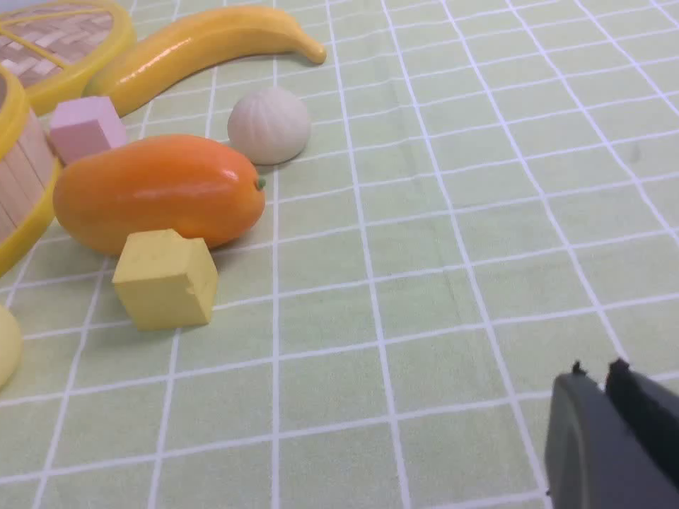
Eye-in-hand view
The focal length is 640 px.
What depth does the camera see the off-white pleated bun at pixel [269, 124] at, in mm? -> About 392 millimeters
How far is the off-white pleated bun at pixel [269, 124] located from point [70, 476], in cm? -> About 22.2 centimeters
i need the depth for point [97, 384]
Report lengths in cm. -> About 30.8 centimeters
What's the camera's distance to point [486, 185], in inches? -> About 14.4 inches
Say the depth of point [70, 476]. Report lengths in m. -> About 0.275 meters
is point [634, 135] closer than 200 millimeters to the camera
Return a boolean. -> False
